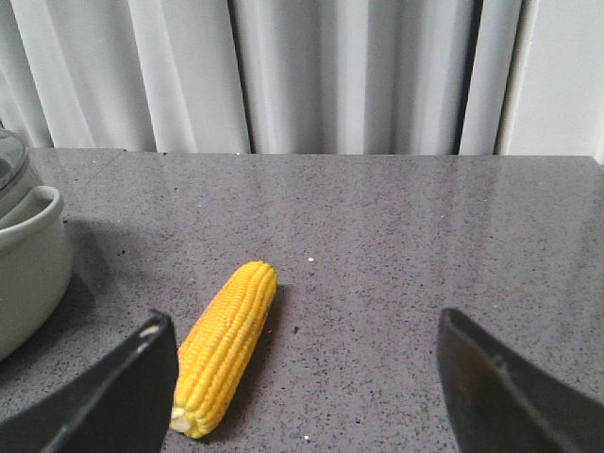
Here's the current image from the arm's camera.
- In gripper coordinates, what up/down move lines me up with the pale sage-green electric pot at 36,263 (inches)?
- 4.0 in down
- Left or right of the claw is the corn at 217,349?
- left
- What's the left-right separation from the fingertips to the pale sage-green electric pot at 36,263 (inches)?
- 8.6 in to the left
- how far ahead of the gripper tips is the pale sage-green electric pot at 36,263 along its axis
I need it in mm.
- 251 mm
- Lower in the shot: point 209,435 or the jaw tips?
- point 209,435
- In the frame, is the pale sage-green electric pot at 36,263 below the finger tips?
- no
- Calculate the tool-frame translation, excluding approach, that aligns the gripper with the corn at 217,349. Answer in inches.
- 2.4 in to the left; 5.2 in down
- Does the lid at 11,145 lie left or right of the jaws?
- left
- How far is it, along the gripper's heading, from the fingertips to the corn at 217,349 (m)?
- 0.175 m
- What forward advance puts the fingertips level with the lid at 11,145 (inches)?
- 12.3 in
